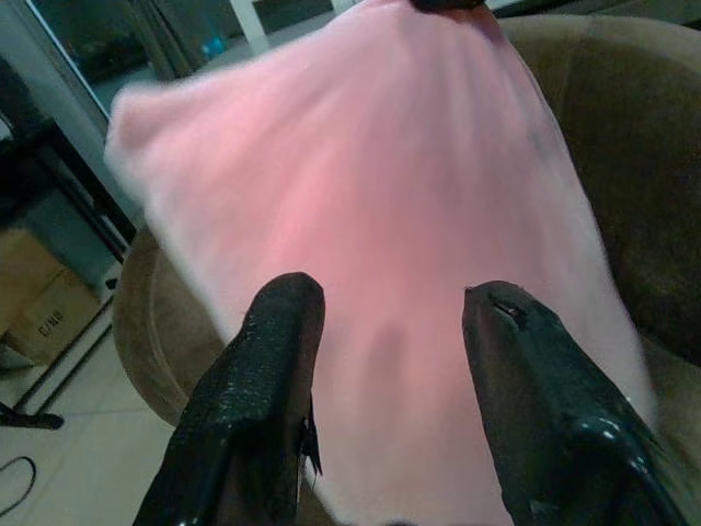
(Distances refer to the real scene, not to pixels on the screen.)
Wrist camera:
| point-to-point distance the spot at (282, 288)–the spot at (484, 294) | 4.1 cm. |
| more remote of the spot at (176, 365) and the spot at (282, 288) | The spot at (176, 365). |
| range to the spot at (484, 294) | 9.1 cm. |
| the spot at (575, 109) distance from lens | 52.9 cm. |
